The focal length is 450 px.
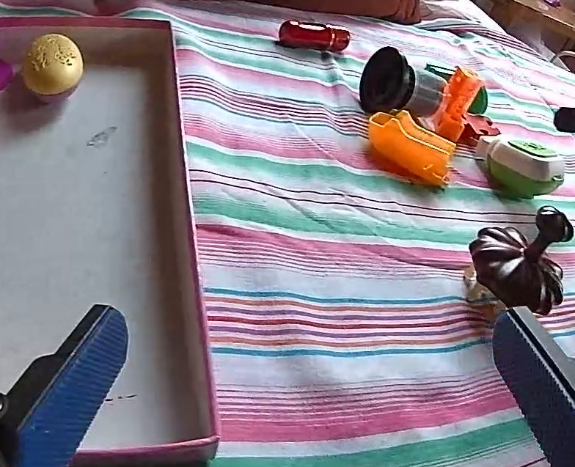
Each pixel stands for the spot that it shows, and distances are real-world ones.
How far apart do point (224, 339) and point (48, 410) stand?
0.380 ft

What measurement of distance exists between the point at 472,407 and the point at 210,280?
0.455ft

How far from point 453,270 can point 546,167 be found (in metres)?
0.126

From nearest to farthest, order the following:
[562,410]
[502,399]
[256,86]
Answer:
[562,410] → [502,399] → [256,86]

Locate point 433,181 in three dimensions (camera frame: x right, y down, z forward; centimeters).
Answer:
(10.6, -3.6, 31.4)

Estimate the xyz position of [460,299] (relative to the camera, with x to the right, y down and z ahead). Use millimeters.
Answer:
(97, 39, 240)

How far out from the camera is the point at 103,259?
197mm

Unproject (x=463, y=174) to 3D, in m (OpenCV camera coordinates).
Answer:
(0.141, -0.045, 0.340)

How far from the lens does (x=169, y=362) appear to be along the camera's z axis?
17.4cm

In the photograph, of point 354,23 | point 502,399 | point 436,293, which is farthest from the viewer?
point 354,23

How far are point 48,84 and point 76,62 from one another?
0.029 meters

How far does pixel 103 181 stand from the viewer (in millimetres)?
227

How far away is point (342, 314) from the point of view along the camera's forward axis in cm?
21.5

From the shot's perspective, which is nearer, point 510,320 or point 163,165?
point 510,320

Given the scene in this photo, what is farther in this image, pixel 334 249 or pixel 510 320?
pixel 334 249

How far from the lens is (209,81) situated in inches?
12.30

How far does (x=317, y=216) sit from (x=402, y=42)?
344 mm

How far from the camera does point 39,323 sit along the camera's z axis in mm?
168

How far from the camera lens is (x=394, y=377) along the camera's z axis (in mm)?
194

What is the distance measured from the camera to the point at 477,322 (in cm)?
23.1

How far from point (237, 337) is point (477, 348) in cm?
12.4

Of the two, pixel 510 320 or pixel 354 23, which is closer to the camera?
pixel 510 320

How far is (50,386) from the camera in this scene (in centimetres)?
7.9
